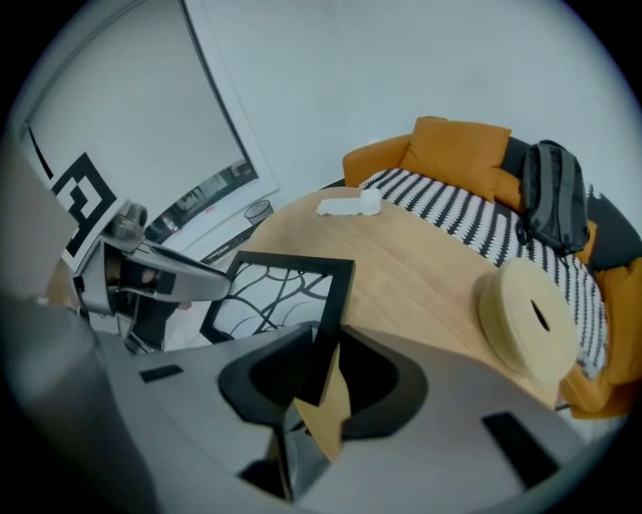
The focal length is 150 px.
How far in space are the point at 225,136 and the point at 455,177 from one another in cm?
150.0

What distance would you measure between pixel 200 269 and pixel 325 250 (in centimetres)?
30.3

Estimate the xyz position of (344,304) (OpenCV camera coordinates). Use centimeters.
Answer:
(1.6, 4.1, 11.9)

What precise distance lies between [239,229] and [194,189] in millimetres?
535

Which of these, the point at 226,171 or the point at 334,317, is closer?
the point at 334,317

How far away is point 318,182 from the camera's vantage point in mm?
1341

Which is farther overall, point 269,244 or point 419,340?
point 269,244

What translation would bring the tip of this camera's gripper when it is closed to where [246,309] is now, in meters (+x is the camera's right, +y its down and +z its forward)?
(-0.073, 0.003, 0.033)

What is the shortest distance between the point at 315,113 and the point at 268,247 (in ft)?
3.951

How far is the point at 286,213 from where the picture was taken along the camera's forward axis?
22.51 inches

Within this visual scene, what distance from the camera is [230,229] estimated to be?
116.8 cm

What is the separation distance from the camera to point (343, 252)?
0.375 meters

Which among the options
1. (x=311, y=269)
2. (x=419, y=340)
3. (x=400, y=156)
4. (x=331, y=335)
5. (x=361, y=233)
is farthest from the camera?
(x=400, y=156)

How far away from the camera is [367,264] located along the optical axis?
1.101 feet

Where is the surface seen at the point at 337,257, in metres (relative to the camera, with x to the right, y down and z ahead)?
(0.032, 0.007, 0.369)

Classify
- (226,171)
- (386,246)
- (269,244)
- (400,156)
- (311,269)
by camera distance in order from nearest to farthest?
(311,269) < (386,246) < (269,244) < (400,156) < (226,171)

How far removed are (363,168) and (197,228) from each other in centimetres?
136.9

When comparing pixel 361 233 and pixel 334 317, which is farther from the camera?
pixel 361 233

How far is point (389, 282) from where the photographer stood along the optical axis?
29.5 cm

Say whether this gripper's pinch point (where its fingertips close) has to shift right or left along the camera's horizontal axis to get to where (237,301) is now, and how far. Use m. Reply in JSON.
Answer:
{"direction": "left", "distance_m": 0.087}

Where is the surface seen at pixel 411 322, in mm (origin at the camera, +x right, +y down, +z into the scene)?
(156, 121, 235)

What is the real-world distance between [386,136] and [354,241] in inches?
46.04

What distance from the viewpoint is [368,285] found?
0.993 feet

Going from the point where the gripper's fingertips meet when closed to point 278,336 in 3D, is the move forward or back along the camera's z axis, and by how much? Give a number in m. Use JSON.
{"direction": "back", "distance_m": 0.021}

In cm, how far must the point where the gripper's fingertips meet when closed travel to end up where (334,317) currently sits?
1.8

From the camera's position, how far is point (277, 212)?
598 mm

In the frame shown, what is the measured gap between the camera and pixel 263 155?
99.6 centimetres
